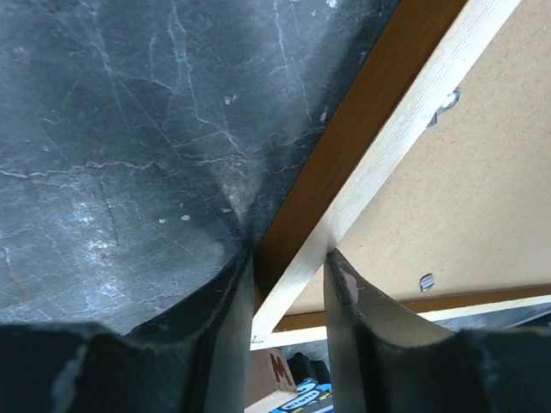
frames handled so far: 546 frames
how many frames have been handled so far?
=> 546 frames have been handled so far.
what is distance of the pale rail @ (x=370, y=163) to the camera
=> Depth: 105 mm.
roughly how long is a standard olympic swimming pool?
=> an olympic swimming pool is 50 metres long.
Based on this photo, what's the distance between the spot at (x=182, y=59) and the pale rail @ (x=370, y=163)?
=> I'd say 56 mm.
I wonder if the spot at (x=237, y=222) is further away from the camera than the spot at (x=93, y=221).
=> Yes
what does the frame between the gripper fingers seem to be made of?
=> wood, by the look of it
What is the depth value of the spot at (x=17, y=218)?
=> I'd say 104 mm.
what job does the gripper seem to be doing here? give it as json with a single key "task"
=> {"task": "gripping or handling a frame by its corner"}
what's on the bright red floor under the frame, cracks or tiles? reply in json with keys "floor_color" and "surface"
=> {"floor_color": "dark blue-grey, not bright red", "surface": "cracks"}
